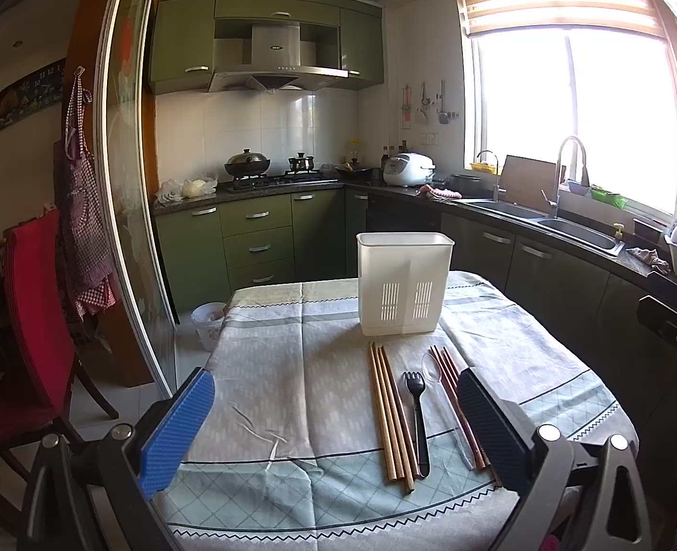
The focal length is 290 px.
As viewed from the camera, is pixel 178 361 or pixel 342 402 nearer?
pixel 342 402

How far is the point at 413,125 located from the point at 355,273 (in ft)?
3.966

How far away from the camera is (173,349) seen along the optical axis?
1.405 metres

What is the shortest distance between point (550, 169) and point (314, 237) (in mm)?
1549

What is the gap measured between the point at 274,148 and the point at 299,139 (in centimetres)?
23.5

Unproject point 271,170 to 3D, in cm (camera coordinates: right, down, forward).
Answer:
(-52.8, -84.2, 220.3)

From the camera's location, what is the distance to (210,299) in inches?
70.74

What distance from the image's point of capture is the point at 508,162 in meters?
1.393

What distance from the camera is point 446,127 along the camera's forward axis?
1709 mm

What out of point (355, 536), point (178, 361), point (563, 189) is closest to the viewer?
point (355, 536)

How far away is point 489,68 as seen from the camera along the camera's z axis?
136.1 cm

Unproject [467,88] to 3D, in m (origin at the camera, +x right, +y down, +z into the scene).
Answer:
(0.832, -1.216, 1.481)

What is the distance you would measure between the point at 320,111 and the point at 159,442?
102.37 inches

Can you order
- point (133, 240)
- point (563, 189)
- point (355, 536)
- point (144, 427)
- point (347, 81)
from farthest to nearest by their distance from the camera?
point (347, 81) → point (563, 189) → point (133, 240) → point (355, 536) → point (144, 427)

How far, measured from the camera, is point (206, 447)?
26.4 cm

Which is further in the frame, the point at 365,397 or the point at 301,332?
the point at 301,332

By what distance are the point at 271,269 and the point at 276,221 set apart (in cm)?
33.2

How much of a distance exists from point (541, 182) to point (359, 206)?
113.4 cm

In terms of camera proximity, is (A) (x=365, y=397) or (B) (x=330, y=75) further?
(B) (x=330, y=75)

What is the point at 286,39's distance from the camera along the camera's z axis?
1574mm

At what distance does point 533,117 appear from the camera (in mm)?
1239

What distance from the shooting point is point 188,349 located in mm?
1495

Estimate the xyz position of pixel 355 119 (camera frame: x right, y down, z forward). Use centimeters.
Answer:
(15.4, -141.3, 239.3)
